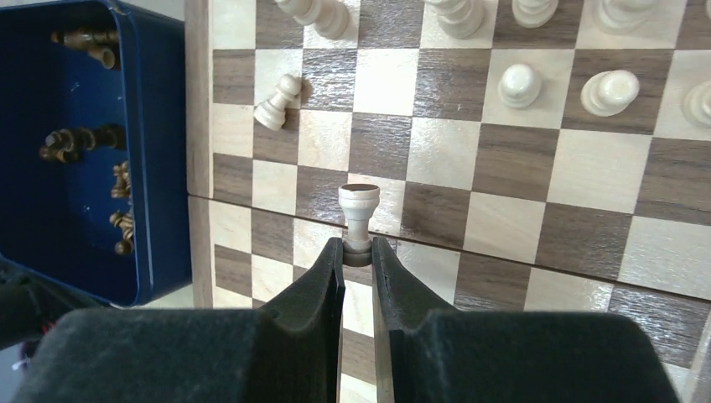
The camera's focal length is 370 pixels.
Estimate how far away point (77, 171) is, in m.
0.323
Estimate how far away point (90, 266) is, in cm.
29.0
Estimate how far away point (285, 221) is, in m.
0.207
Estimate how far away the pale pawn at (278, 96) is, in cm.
18.2
